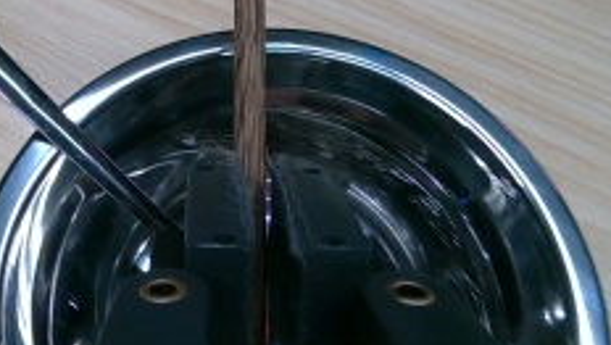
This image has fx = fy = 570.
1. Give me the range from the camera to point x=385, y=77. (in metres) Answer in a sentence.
The estimated depth of point x=385, y=77 from the camera is 0.156 m.
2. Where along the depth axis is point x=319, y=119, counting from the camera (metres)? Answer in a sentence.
The range from the camera to point x=319, y=119 is 0.164 m.
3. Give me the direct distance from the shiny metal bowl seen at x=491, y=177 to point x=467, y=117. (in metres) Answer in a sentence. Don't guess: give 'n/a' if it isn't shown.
The shiny metal bowl seen at x=491, y=177 and point x=467, y=117 are 0.016 m apart.
